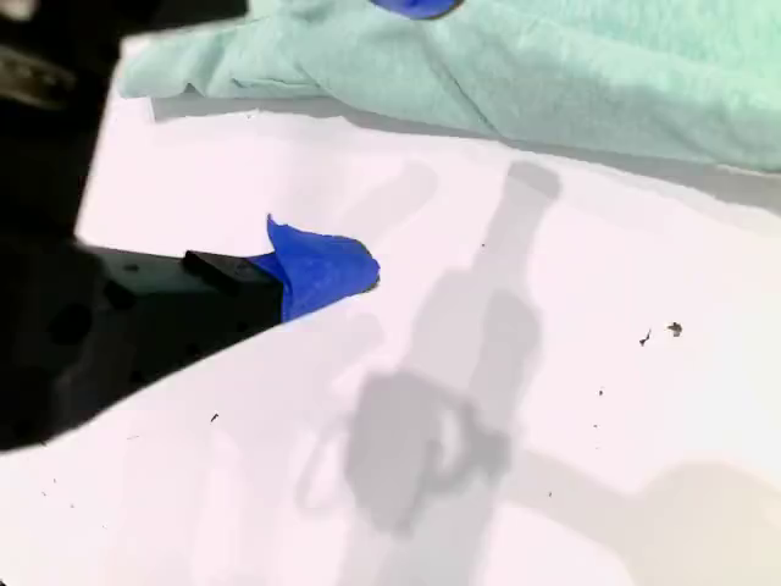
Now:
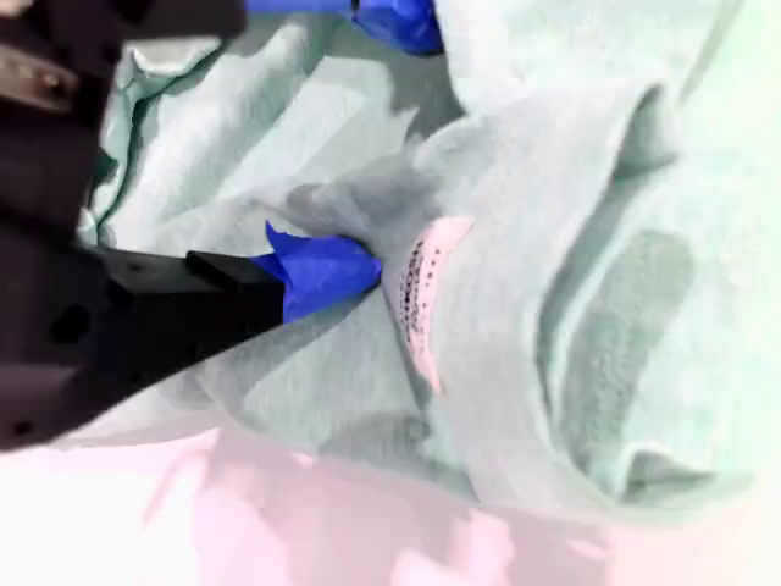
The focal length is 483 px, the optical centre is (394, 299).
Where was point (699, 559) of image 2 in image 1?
out of view
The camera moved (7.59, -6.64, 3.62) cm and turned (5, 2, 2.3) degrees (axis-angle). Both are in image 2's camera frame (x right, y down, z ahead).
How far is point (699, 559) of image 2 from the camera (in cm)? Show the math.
Match in image 1: out of view, so can't triangulate
Depth ≈ 6.6 cm
